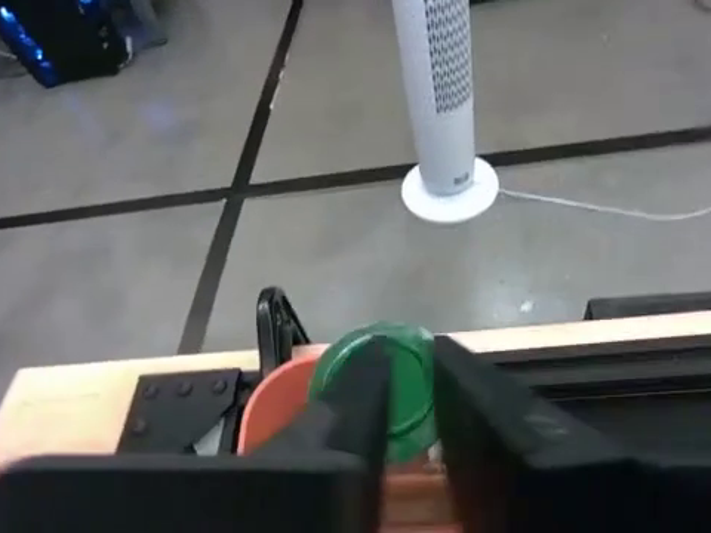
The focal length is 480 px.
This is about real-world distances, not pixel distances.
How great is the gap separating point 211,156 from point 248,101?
0.36m

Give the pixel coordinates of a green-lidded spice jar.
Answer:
(406,388)

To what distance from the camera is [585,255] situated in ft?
4.13

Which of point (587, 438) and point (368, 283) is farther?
point (368, 283)

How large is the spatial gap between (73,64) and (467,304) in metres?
2.52

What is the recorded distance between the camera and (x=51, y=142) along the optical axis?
2291 mm

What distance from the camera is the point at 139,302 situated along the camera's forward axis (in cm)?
152.1

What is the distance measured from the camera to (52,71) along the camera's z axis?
261.2 centimetres

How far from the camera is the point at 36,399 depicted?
1.002 ft

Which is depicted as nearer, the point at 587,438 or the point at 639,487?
the point at 639,487

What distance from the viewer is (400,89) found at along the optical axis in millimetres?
1893

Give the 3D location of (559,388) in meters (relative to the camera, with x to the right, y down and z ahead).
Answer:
(0.096, 0.058, 0.222)

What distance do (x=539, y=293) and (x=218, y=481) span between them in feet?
4.20

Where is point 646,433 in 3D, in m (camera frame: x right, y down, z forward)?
(0.133, 0.076, 0.213)

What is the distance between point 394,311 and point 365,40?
1.47 metres

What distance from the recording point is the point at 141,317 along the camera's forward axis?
1484 millimetres

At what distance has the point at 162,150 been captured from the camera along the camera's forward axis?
202.5cm

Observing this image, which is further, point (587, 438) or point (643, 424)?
point (643, 424)
